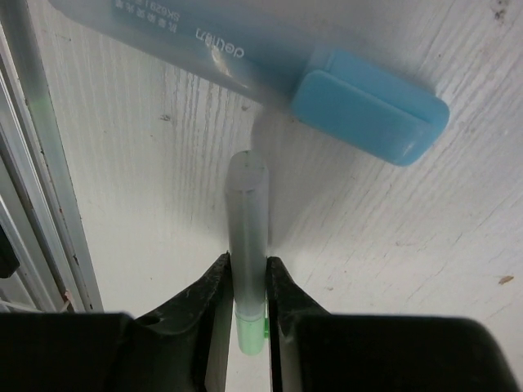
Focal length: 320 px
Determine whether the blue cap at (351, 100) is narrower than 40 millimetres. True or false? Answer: True
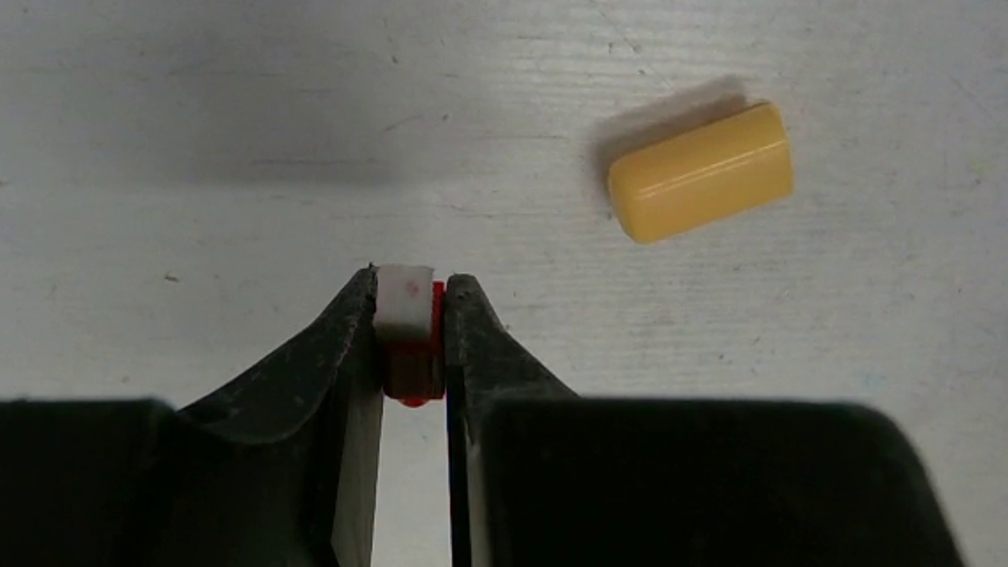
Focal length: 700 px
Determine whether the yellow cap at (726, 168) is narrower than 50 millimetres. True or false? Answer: True
